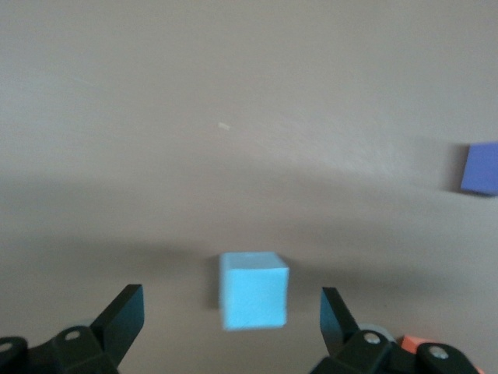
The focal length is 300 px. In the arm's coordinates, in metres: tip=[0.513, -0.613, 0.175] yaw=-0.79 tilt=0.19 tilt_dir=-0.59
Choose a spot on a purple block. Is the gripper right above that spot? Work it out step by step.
Purple block: pixel (480, 166)
Where the gripper would land: (213, 239)
Gap right in the image ~ 0.324 m
Gap up in the image ~ 0.074 m
Image right, in the arm's axes = (cos(yaw), sin(yaw)) = (cos(-0.79), sin(-0.79)) = (0.704, -0.710)
Image up, in the arm's axes = (-sin(yaw), cos(yaw)) = (0.710, 0.704)
Move = gap right * image right + gap up * image up = 0.324 * (0.704, -0.710) + 0.074 * (0.710, 0.704) = (0.281, -0.178) m
Target = tip + move = (0.513, -0.613) + (0.281, -0.178) = (0.794, -0.791) m
Distance to move = sqrt(0.281**2 + (-0.178)**2) = 0.333 m
Lined up (within 0.02 m)? 0.333 >= 0.02, so no
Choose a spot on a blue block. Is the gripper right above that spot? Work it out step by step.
Blue block: pixel (254, 290)
Where the gripper would land: (213, 239)
Gap right in the image ~ 0.033 m
Gap up in the image ~ -0.038 m
Image right, in the arm's axes = (cos(yaw), sin(yaw)) = (cos(-0.79), sin(-0.79)) = (0.704, -0.710)
Image up, in the arm's axes = (-sin(yaw), cos(yaw)) = (0.710, 0.704)
Move = gap right * image right + gap up * image up = 0.033 * (0.704, -0.710) + (-0.038) * (0.710, 0.704) = (-0.004, -0.050) m
Target = tip + move = (0.513, -0.613) + (-0.004, -0.050) = (0.509, -0.663) m
Distance to move = sqrt((-0.004)**2 + (-0.050)**2) = 0.050 m
Lined up (within 0.02 m)? 0.050 >= 0.02, so no
